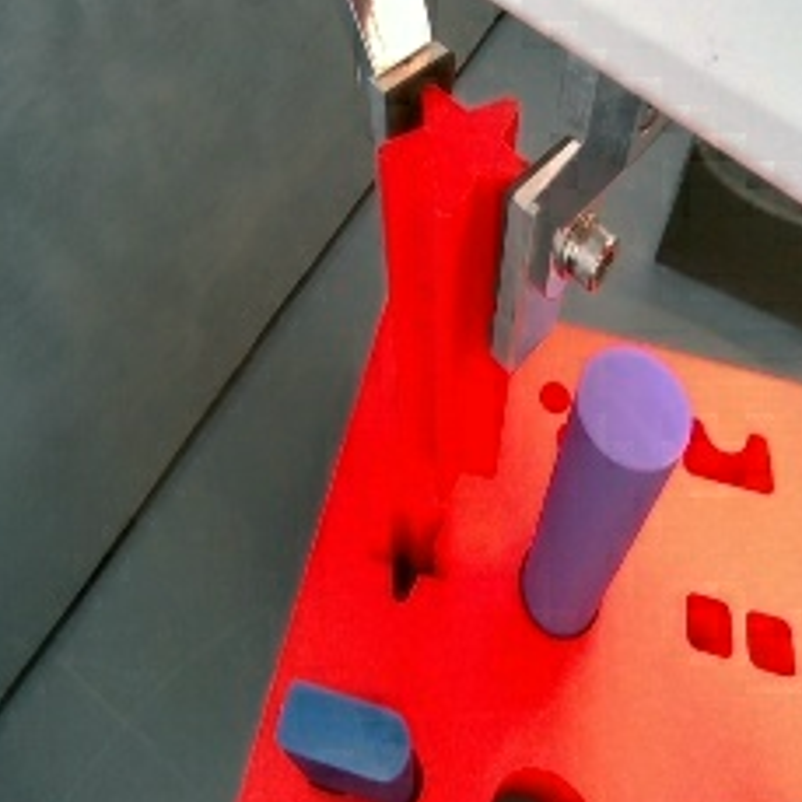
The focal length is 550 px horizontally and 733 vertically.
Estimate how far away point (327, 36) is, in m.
0.40
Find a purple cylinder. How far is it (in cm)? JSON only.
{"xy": [600, 492], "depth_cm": 15.6}
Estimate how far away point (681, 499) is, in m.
0.25
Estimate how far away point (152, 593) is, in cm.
28.2
